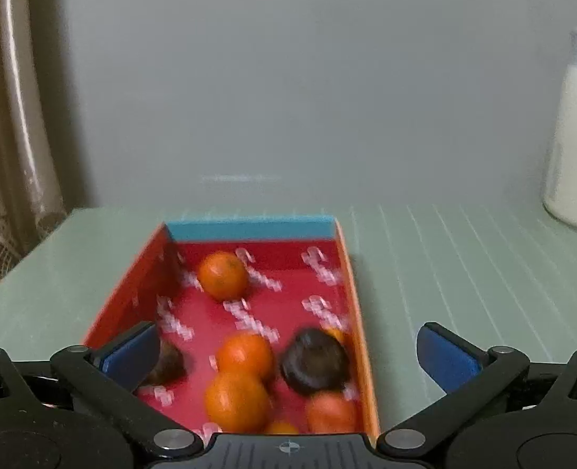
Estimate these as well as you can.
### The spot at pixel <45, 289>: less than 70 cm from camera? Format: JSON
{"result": true}

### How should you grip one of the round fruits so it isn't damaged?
Close your fingers gently around its sides and lift it slowly without squeezing hard.

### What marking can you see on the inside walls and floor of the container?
Pale, whitish script-like markings

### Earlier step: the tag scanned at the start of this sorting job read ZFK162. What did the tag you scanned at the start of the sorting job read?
ZFK162

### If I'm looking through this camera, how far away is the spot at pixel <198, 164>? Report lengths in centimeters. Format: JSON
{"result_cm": 57.9}

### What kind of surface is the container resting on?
It is resting on a plain, pale grey-green tabletop in front of a grey wall.

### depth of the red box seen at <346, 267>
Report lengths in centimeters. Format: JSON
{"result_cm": 28.1}

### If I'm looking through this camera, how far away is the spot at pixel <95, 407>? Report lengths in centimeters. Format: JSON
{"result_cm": 6.8}

